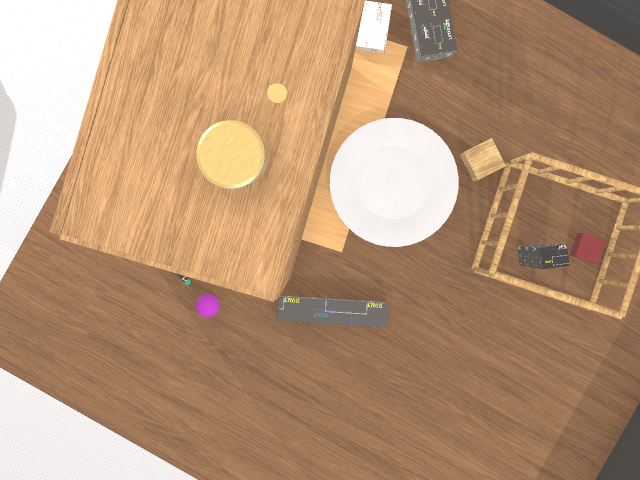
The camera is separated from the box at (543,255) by 1.67m.
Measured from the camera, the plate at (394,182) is 1.85m away.
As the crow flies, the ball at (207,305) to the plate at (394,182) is 0.40m.
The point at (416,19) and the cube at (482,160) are 0.27m apart.
